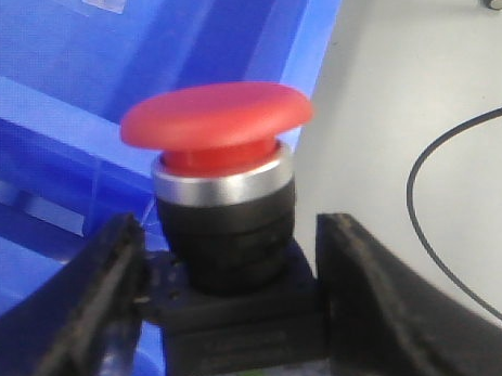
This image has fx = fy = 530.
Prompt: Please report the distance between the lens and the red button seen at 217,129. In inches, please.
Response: 4.0 in.

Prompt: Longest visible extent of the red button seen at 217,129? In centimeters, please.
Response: 3.9 cm.

